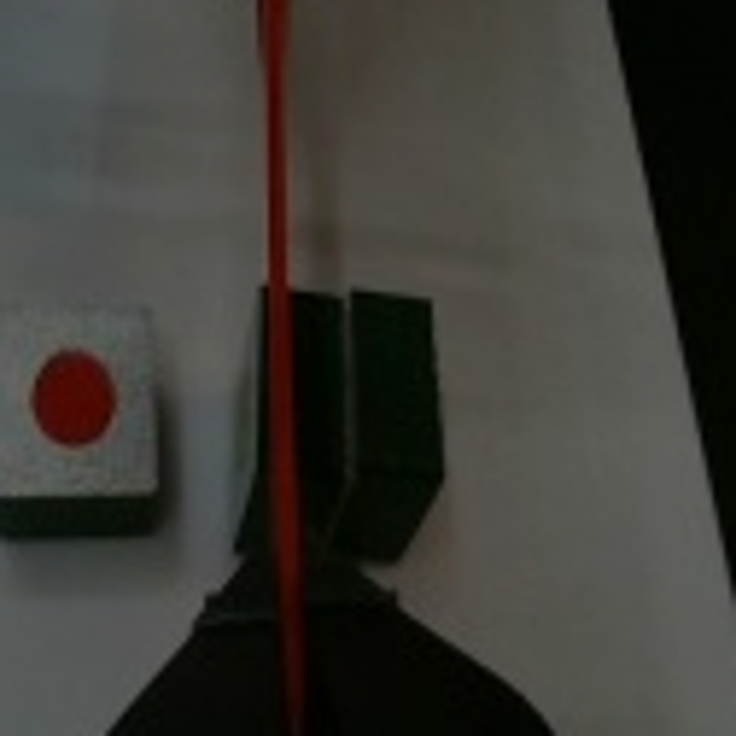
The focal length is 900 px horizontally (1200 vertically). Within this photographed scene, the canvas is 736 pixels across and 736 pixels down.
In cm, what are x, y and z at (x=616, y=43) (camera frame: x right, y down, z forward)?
(7.8, -7.7, 30.5)

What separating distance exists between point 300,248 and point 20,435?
89 millimetres

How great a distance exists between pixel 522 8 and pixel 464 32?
2.3 centimetres

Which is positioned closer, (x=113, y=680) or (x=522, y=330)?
(x=113, y=680)

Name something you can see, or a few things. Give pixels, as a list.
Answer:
- blade (277, 213)

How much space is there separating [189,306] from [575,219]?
0.376 ft

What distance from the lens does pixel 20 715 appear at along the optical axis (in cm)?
17.6

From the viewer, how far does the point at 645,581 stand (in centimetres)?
22.7

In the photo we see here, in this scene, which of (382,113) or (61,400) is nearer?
(61,400)

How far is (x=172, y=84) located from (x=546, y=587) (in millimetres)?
143

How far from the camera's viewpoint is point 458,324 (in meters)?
0.244

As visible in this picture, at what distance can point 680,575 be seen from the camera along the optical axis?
230 millimetres

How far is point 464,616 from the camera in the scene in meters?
0.211

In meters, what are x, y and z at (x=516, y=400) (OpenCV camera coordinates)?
(0.038, 0.007, 0.239)

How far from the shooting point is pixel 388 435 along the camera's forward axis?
18.1 centimetres

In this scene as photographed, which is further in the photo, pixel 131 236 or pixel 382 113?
pixel 382 113

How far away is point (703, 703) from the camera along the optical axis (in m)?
0.217

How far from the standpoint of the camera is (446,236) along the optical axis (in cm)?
25.5
